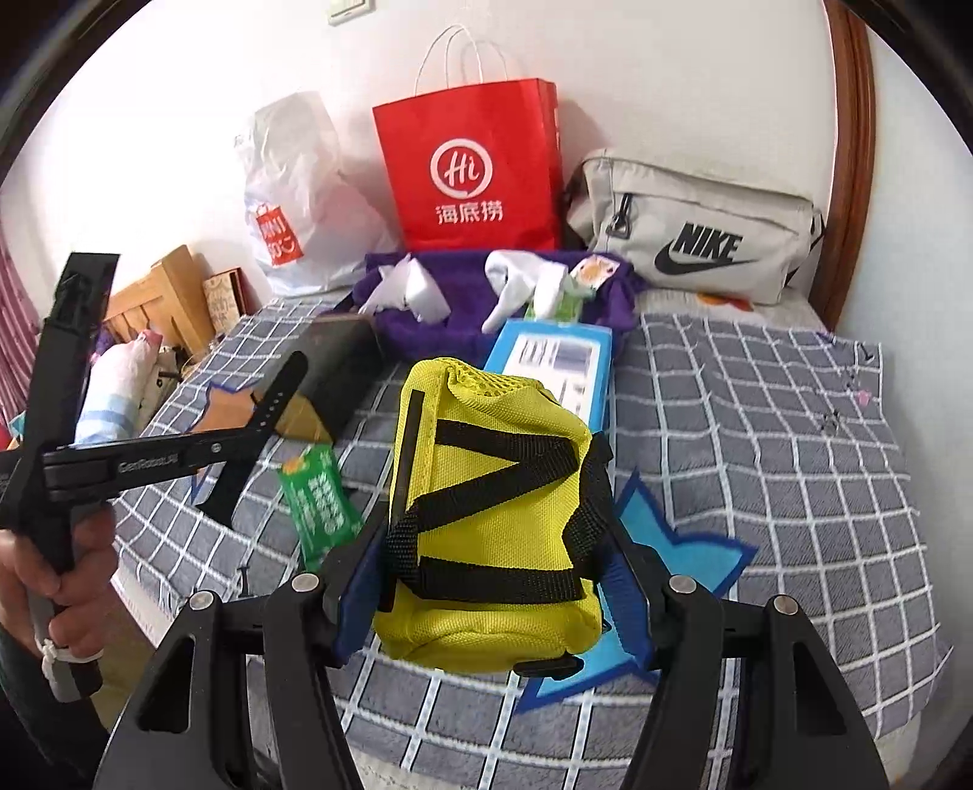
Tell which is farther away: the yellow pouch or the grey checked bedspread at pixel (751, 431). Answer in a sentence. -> The grey checked bedspread is further.
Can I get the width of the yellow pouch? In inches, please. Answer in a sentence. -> It's about 2.3 inches across.
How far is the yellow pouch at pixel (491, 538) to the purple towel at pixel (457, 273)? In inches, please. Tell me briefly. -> Close to 18.2 inches.
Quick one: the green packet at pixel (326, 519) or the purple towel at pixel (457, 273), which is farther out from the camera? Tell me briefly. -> Farther: the purple towel
